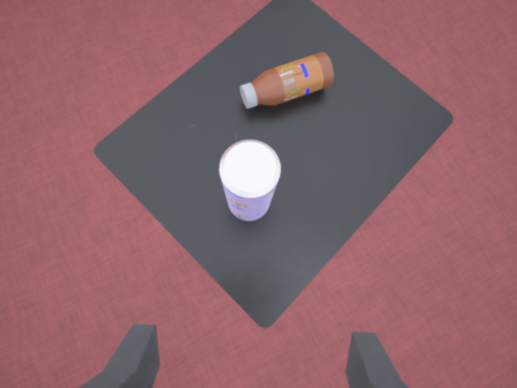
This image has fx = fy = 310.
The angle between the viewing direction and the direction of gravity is 14 degrees.
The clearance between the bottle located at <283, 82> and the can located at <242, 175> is 93 mm.
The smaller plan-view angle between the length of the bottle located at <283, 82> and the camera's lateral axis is 22 degrees.
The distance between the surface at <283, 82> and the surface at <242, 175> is 184 mm.
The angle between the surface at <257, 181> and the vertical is 90 degrees.
